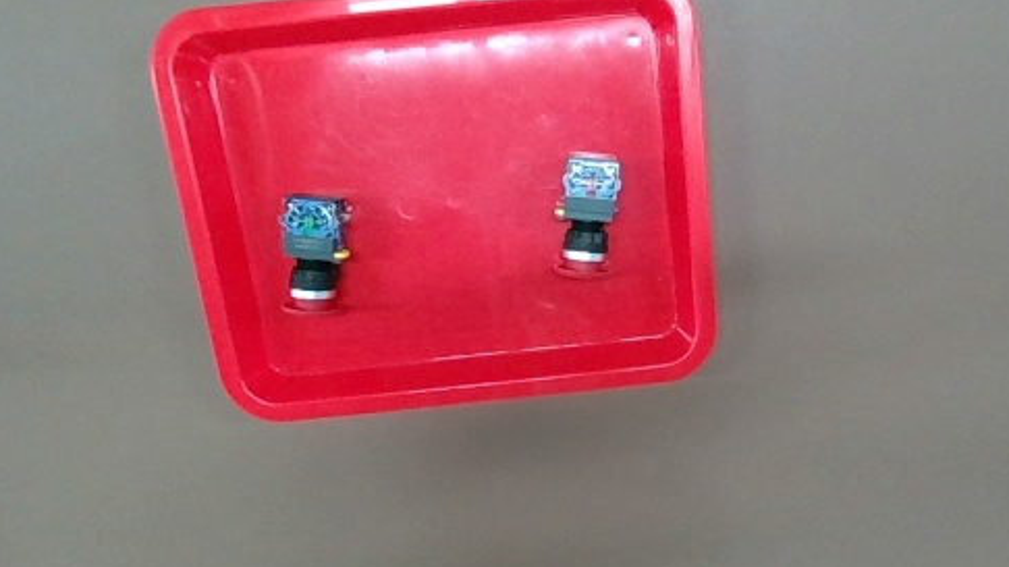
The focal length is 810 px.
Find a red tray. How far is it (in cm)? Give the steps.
Position in the image: (432, 106)
Endpoints: (186, 220), (705, 168)
Apparent size = √((705 - 186)² + (220 - 168)²) = 522 px
Physical size ≈ 32.7 cm
Distance from the camera = focal length · physical size / apparent size = 810 · 32.7 / 522 = 50.7 cm
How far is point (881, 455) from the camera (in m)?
0.595
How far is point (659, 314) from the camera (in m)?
0.559
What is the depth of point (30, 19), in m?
0.494
